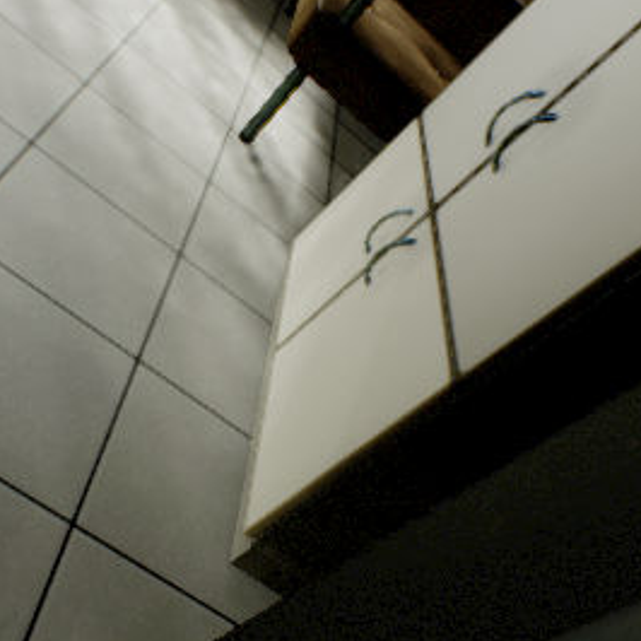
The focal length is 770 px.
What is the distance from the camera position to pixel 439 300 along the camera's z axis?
1.45 metres

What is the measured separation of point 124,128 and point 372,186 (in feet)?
2.71

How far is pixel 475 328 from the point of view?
1.30 m

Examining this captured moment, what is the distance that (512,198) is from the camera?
149 cm

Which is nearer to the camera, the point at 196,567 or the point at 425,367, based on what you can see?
the point at 425,367

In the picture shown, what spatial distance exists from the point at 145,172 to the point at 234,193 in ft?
1.35

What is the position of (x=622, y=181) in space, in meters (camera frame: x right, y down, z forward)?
(0.44, -0.20, 1.24)

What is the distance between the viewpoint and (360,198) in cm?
219

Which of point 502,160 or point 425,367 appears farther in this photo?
point 502,160

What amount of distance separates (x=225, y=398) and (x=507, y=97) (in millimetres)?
942

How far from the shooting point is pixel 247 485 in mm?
1720

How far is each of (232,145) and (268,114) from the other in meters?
0.18

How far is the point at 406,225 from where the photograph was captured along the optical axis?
1807 mm

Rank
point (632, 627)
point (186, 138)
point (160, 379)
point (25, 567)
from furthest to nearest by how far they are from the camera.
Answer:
point (186, 138) > point (160, 379) > point (25, 567) > point (632, 627)

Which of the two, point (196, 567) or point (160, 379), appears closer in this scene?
point (196, 567)

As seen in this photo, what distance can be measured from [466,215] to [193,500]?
0.80 metres

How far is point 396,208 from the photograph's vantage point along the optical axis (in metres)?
1.92

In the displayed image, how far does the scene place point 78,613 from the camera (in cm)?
124

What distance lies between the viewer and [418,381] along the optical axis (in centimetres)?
133

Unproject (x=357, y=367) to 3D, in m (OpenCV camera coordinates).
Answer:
(0.06, 0.10, 1.54)

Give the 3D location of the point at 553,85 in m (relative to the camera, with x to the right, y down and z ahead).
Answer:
(0.45, -0.47, 1.66)

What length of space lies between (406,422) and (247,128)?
195 cm

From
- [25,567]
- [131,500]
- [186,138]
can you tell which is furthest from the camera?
[186,138]
